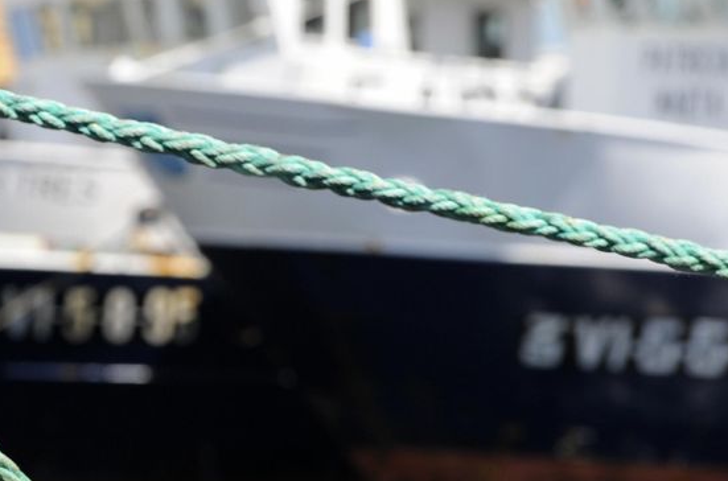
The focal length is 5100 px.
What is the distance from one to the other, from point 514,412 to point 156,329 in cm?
296

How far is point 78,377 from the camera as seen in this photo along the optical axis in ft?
116

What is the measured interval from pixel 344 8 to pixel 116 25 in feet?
9.06

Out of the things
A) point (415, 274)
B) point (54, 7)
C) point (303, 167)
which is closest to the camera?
point (303, 167)

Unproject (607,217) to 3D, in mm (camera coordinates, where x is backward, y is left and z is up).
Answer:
(-32653, -1555, 148)

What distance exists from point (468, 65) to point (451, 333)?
20.9 feet

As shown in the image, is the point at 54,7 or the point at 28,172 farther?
the point at 54,7

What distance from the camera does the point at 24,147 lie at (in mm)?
36816

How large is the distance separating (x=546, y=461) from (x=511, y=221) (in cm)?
2886

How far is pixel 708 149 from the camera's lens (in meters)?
32.6

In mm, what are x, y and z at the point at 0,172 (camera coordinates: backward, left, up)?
(-34970, 2493, 467)

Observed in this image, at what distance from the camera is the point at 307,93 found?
35.7 meters

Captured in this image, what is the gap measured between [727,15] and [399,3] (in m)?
4.09

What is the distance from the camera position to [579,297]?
33.7m

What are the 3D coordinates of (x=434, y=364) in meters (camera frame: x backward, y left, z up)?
(-34.13, -0.47, -0.83)

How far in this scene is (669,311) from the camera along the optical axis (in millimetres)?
33657

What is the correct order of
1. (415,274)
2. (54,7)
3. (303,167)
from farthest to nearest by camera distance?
(54,7)
(415,274)
(303,167)

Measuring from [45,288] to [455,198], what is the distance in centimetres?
2970

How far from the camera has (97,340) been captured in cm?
3541

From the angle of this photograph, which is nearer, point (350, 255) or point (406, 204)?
point (406, 204)

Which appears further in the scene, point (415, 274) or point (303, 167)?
point (415, 274)

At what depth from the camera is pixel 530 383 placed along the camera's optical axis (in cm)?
3392

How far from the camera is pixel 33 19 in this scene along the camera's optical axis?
42.1 metres
